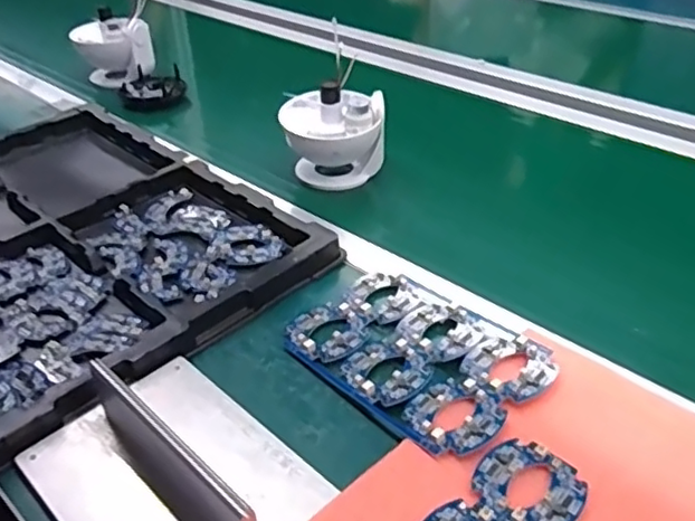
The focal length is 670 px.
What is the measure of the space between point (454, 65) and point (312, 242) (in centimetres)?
52.6

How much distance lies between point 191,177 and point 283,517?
0.457 meters

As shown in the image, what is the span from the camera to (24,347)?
57.2 cm

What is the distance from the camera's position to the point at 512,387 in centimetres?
49.8

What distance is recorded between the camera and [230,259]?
0.663 m

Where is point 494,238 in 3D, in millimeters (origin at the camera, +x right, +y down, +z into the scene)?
(245, -36, 1119)

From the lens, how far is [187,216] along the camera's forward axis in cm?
73.2

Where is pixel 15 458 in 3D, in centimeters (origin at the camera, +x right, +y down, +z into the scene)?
(-23.4, 14.0, 47.3)

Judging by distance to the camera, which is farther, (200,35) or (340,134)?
(200,35)

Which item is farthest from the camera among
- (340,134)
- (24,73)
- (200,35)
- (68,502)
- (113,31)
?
(200,35)

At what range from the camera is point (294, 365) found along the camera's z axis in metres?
0.551

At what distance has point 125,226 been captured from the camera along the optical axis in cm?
71.7

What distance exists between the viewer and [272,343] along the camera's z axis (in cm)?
57.2

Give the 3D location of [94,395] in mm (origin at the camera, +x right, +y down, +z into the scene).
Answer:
(-193, 103, 510)

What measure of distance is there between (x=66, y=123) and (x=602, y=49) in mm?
1454

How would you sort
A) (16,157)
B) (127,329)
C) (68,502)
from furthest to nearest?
1. (16,157)
2. (127,329)
3. (68,502)

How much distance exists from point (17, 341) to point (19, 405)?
0.084m

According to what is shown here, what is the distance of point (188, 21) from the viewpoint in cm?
156.5

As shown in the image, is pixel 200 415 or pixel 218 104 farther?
pixel 218 104

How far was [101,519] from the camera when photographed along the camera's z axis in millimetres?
433

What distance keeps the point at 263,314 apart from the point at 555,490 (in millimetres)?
290

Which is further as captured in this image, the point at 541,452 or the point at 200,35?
the point at 200,35

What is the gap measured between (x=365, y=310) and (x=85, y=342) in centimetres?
24.1
